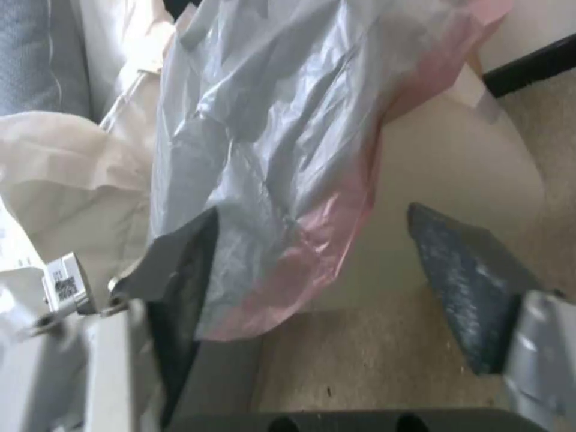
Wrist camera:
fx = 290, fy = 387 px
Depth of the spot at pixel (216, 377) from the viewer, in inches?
20.9
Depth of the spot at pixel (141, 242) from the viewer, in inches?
19.6
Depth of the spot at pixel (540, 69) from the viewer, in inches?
23.2
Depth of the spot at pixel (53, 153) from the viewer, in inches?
15.2
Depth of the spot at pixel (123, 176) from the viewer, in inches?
18.5
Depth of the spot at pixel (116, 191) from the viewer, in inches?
18.1
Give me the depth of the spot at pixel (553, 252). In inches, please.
17.7
